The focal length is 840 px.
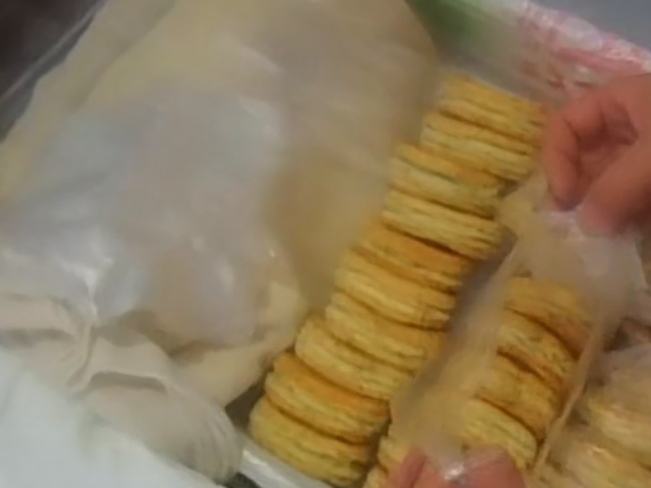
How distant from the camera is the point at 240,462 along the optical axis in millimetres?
604

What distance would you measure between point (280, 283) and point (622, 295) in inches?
10.45

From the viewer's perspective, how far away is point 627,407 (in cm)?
57.5

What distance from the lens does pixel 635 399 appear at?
1.877 ft

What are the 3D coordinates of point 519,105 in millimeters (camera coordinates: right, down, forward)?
(155, -110, 648)

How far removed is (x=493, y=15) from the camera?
2.132 feet

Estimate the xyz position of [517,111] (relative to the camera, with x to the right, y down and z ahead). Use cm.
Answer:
(15.3, -10.6, 64.8)

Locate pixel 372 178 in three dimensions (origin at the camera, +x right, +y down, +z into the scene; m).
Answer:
(0.043, -0.057, 0.733)

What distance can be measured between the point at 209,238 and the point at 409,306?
0.16 m

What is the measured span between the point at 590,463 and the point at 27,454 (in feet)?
1.25

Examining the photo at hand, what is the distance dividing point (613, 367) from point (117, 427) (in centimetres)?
34.4

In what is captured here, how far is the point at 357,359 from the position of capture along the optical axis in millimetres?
636

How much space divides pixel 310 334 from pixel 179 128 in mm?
183

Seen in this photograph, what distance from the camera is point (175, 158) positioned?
24.79 inches

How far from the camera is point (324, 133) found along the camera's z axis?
71.0 cm

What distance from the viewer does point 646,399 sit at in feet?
1.86

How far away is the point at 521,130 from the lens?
2.134 feet
